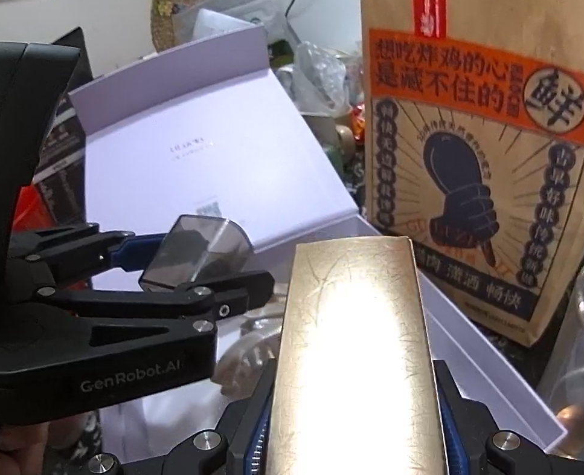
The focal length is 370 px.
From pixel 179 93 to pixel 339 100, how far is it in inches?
7.39

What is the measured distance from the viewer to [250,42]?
371mm

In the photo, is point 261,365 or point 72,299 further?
point 261,365

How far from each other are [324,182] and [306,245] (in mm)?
180

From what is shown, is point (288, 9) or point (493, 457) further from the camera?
point (288, 9)

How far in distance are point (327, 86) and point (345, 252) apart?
352 mm

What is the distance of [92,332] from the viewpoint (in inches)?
3.91

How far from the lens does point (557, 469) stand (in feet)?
0.181

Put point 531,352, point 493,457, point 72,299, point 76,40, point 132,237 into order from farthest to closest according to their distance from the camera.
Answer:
1. point 76,40
2. point 531,352
3. point 132,237
4. point 72,299
5. point 493,457

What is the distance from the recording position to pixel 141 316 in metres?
0.124

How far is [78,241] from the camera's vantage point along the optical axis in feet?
0.547

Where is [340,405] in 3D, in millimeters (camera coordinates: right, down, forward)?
(11, 43, 88)

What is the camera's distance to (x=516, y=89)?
0.495 ft

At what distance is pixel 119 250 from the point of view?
0.181m

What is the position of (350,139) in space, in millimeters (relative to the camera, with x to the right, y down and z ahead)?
(67, -118, 433)

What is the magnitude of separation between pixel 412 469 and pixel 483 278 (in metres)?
0.186

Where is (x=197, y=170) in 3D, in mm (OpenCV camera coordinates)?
(-85, -59, 319)

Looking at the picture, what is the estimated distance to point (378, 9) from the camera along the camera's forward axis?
0.608 ft

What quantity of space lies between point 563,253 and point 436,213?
0.290 ft

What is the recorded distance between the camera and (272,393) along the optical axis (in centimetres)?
9.6

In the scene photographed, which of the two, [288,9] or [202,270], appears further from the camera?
[288,9]

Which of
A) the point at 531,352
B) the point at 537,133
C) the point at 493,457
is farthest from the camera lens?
the point at 531,352

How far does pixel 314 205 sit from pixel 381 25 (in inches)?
5.84
